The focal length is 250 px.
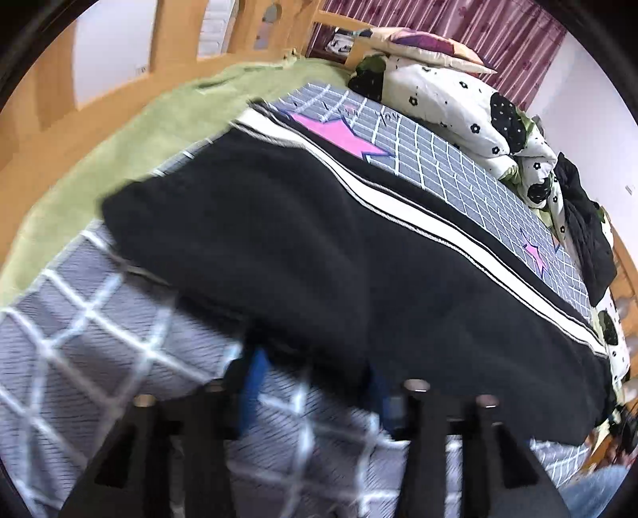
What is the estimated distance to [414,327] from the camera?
0.161 meters

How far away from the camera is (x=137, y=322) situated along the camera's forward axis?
99 millimetres

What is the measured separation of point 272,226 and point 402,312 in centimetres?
10.5

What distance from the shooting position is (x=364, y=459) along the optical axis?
3.91 inches

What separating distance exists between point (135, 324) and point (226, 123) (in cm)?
25.8

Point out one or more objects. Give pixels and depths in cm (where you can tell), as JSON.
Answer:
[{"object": "grey checked blanket", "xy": [92, 331]}, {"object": "black pants", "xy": [319, 255], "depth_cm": 13.7}]

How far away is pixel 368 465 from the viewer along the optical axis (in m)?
0.098

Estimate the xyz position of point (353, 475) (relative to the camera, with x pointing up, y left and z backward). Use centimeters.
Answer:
(-10.0, -1.9, -9.3)

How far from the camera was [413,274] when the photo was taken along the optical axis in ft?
0.606

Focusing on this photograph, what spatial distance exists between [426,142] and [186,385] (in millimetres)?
554

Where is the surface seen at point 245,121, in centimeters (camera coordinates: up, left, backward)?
(14.2, 6.3, -18.5)

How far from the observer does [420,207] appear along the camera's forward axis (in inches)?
9.23

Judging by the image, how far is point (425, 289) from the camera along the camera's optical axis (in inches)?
7.12

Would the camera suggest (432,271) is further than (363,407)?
Yes

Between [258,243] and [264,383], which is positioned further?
[258,243]

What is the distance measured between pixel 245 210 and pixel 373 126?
1.209ft

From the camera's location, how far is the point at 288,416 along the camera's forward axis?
4.05 inches

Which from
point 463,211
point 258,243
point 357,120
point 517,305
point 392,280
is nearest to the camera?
point 258,243
